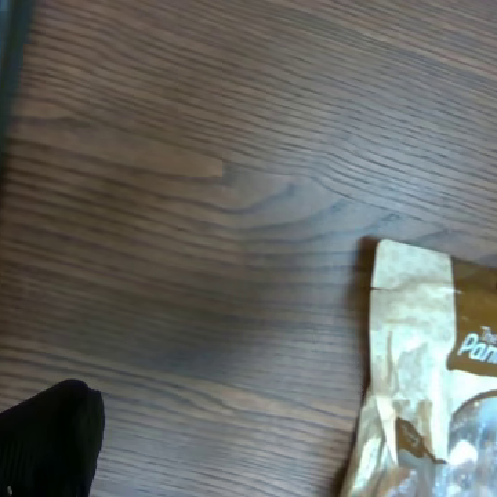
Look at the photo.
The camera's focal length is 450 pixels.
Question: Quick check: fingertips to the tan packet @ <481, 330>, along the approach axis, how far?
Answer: 121 mm

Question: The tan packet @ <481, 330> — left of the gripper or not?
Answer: no

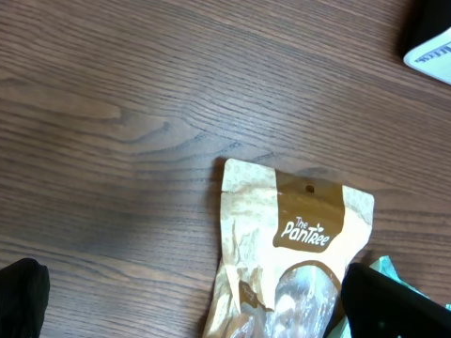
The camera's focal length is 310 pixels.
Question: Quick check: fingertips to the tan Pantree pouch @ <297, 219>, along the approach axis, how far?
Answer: 123 mm

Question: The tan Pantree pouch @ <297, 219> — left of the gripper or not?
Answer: no

